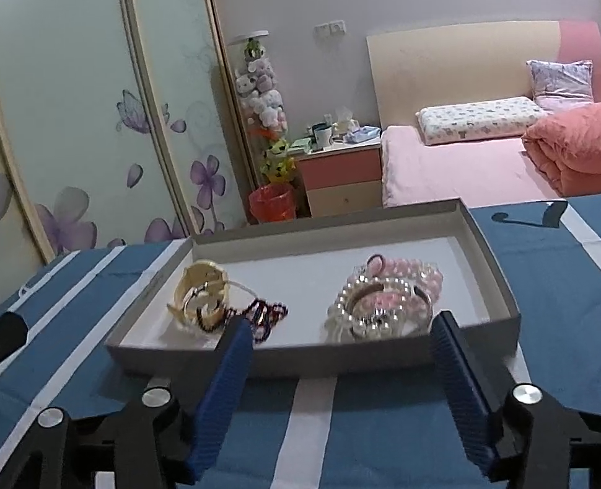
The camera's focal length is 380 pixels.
### what's the real distance point 249,39 to point 473,282
2.11 meters

### what's the real distance point 51,306 to point 446,9
2.26 meters

### what's the real distance point 184,444 to point 303,105
2.33 meters

### Please report the distance between the lens and point 446,9.
1.76 meters

### What's the depth of point 51,306 in this frame?
0.46 meters

### I'd like the distance from the camera to point 303,105.
2.23 meters

### Would you say point 184,444 is behind point 473,282, depth-wise, from the camera's view? True or false?
false

